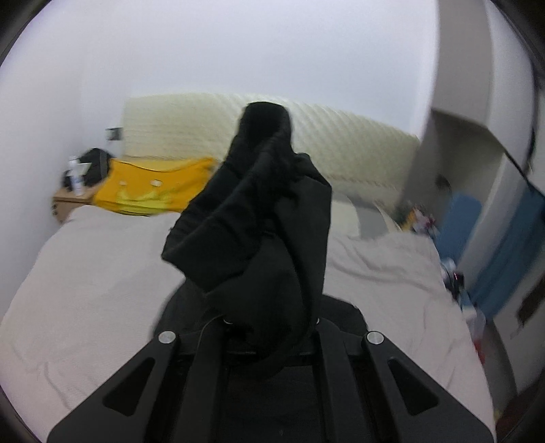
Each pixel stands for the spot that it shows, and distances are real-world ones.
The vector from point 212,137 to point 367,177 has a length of 848 mm.
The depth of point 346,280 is 620 mm.
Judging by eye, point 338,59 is 801 mm from the camera.
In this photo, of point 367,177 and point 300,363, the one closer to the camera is point 300,363.
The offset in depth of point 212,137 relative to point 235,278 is 865 mm.
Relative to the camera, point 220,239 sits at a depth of 81 mm.
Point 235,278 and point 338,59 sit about 1194 mm from each other.
